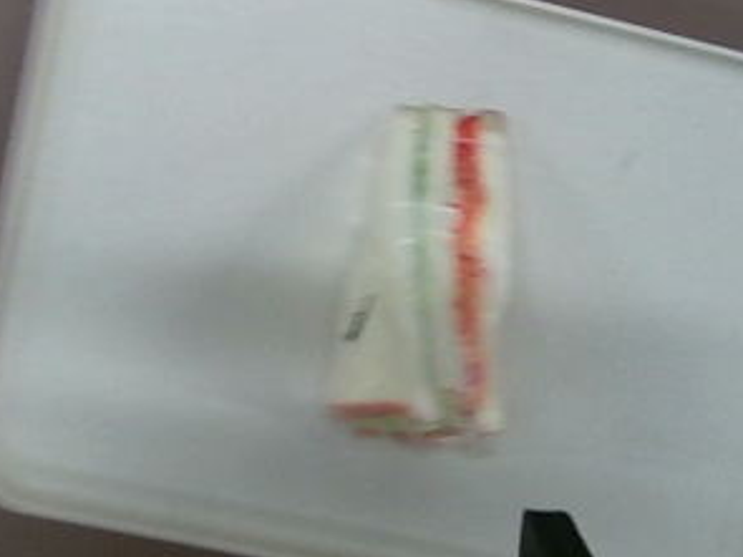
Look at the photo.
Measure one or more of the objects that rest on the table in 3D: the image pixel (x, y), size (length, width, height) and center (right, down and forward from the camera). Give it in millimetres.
- clear plastic object: [414, 359], [142, 70, 30], [23, -1, 418] mm

